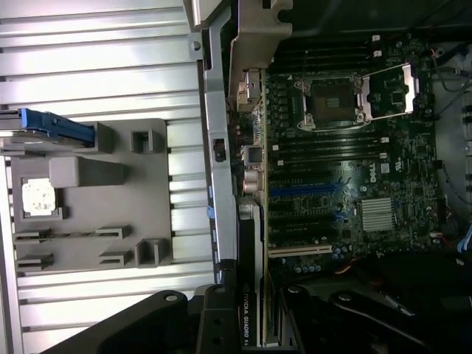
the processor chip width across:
4.4 cm
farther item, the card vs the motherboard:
the motherboard
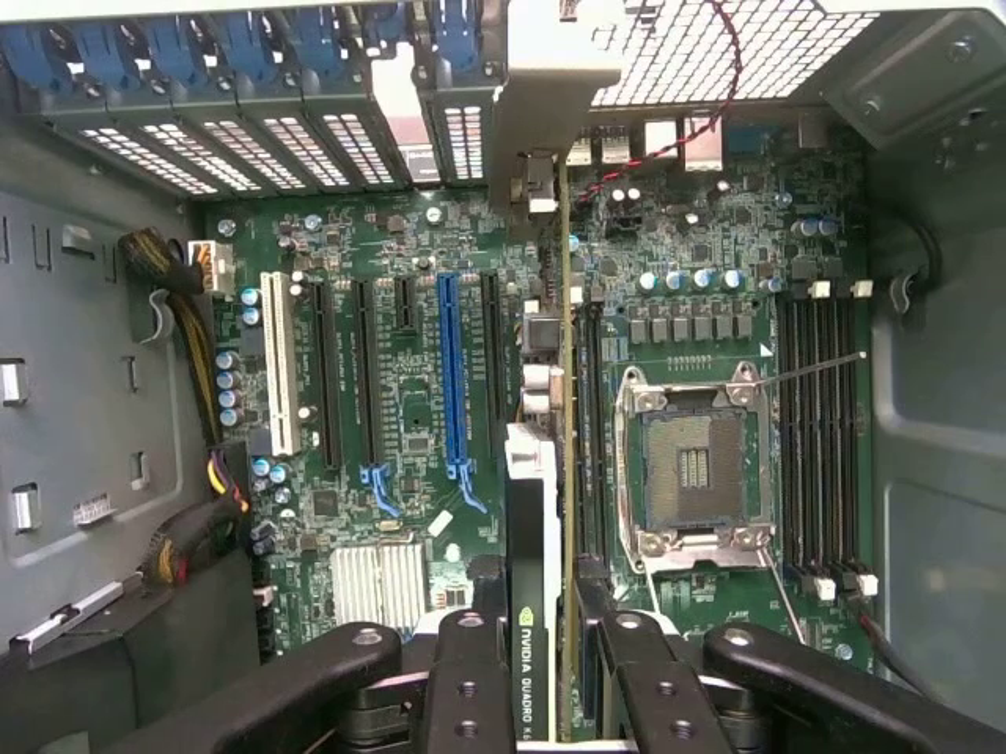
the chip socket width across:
7.7 cm
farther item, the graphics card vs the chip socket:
the chip socket
